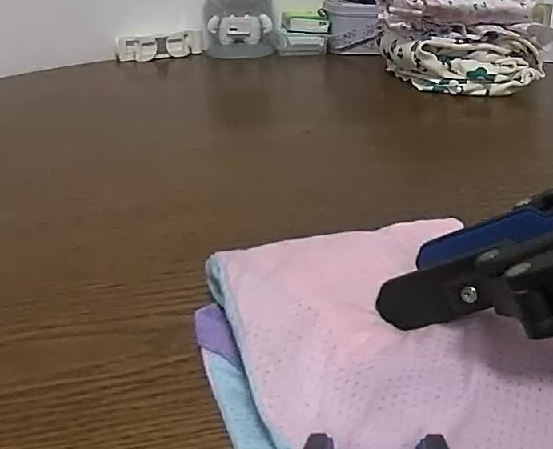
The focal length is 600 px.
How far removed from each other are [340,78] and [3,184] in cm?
35.1

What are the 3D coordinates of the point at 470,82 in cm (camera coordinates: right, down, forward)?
(18.3, -14.3, 54.7)

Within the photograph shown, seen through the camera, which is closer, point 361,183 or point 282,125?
point 361,183

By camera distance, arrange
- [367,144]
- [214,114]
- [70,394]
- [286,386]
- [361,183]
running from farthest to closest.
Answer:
[214,114] → [367,144] → [361,183] → [70,394] → [286,386]

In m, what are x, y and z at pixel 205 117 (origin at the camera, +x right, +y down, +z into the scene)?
(-0.059, -0.087, 0.475)

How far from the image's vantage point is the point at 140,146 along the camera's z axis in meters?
0.424

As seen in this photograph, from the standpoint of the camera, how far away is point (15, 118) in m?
0.511

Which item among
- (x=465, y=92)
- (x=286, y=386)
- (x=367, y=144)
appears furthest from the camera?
(x=465, y=92)

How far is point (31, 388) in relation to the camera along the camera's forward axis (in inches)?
8.00

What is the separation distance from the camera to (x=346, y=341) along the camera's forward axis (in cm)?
18.1

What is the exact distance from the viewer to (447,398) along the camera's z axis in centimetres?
16.7

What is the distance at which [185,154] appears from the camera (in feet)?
1.319

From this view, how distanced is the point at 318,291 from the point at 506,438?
0.082 metres

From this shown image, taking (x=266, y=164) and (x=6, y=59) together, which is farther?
(x=6, y=59)

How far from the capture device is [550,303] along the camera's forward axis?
0.452 ft

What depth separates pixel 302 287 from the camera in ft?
0.687

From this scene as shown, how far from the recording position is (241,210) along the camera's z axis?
0.324 metres

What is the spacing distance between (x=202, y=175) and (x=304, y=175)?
0.210 ft

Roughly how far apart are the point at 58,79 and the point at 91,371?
1.686ft

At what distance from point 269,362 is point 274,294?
0.099 ft

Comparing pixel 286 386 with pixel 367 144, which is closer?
pixel 286 386

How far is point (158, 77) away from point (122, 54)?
0.116 meters

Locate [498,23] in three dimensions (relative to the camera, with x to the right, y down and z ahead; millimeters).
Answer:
(212, -208, 543)
